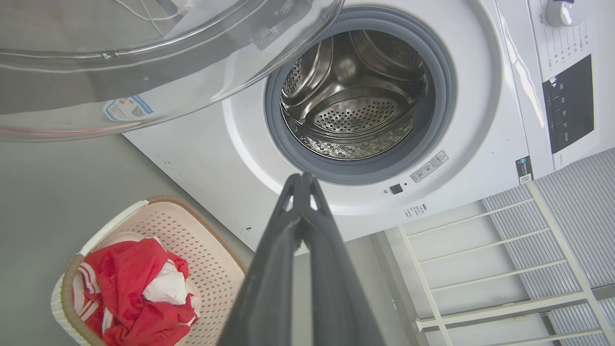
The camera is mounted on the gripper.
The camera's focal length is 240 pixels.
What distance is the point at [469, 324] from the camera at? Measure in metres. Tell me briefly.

1.550 m.

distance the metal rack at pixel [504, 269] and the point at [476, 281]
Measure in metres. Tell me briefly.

Approximately 0.195 m.

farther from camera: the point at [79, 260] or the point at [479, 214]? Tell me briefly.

The point at [479, 214].

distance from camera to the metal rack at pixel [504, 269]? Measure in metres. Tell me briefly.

1.509 m, roughly.

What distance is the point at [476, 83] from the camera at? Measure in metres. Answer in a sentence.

It's about 0.386 m away.

